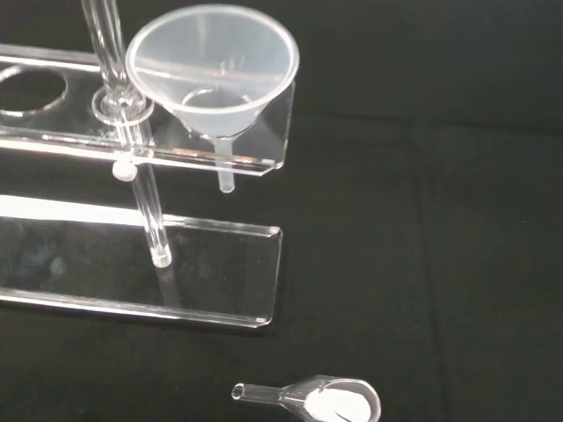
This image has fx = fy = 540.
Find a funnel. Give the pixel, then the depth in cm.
x=213, y=66, 31.6 cm
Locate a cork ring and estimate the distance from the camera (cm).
This image doesn't seem to have a cork ring in it.
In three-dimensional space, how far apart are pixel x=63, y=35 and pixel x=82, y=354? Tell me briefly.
It comes to 41.0 cm.
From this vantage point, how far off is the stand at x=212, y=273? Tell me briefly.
I'd say 45.9 cm.
